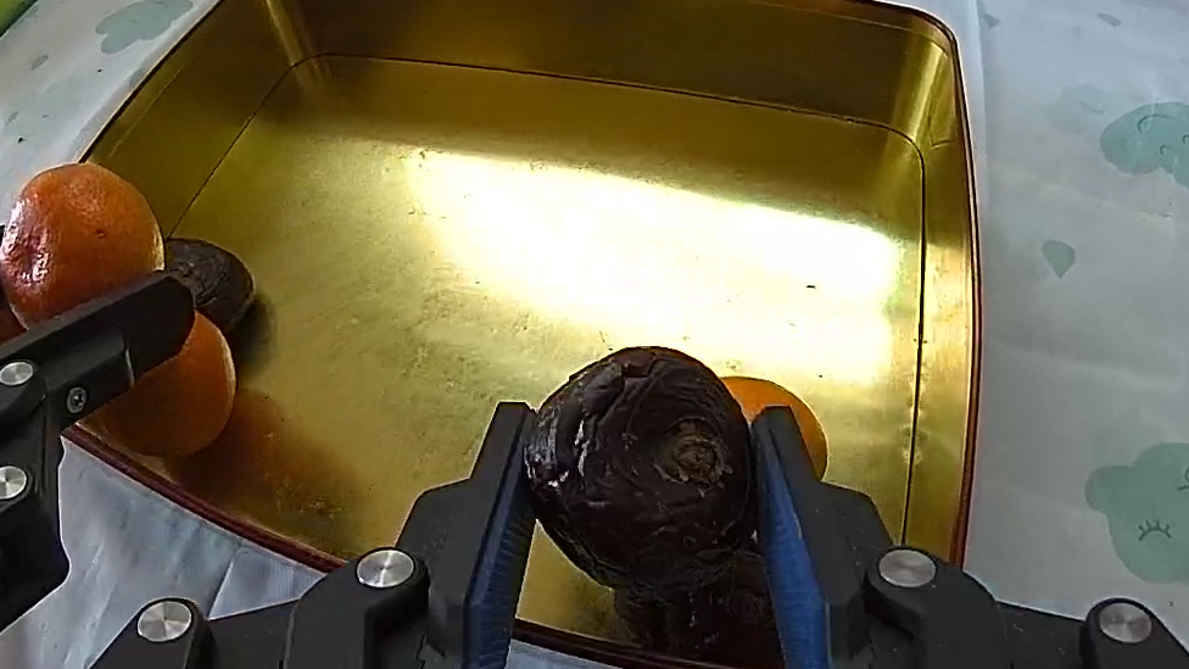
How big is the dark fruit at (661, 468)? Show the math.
Real size ≈ 3.3 cm
Endpoints: (545, 527), (746, 426)
Apparent size = √((746 - 545)² + (527 - 426)²) = 225 px
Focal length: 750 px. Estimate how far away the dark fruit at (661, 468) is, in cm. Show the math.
Distance = focal length × real size / apparent size = 750 × 3.3 / 225 = 11.0 cm
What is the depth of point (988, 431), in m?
0.171
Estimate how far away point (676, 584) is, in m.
0.103
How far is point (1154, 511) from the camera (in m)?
0.152
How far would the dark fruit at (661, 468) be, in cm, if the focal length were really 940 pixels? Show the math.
Distance = focal length × real size / apparent size = 940 × 3.3 / 225 = 13.8 cm
